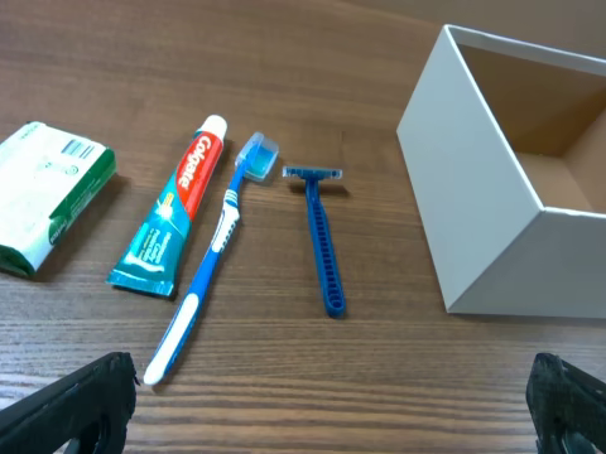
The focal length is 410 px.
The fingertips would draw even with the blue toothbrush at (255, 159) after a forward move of 21.6 cm.
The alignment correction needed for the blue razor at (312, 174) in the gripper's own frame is 1.6 cm to the left and 2.3 cm down.
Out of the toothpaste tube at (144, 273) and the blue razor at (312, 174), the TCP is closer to the toothpaste tube.
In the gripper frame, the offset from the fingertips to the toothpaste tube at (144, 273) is 10.3 cm to the left, 4.7 cm down and 11.7 cm forward.
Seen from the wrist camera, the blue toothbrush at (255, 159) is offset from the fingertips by 5.7 cm to the left.
